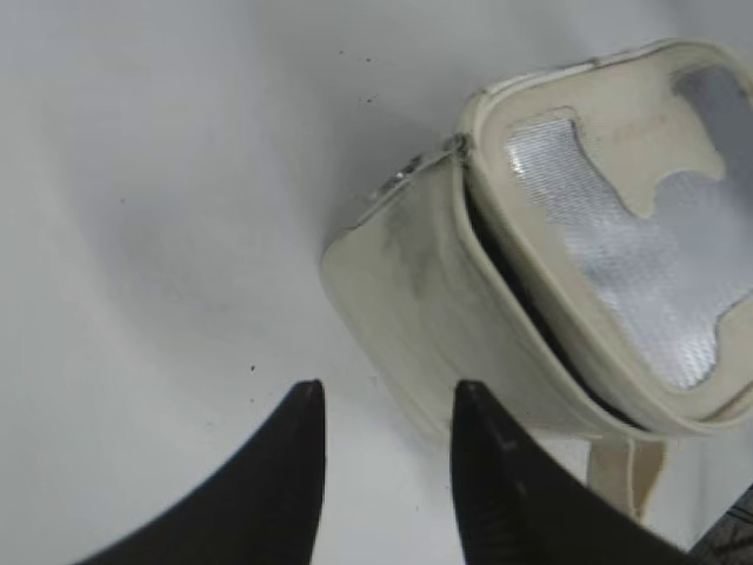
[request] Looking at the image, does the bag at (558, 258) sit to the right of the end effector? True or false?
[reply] True.
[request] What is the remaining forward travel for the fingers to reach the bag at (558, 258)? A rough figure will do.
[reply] 0.08 m.
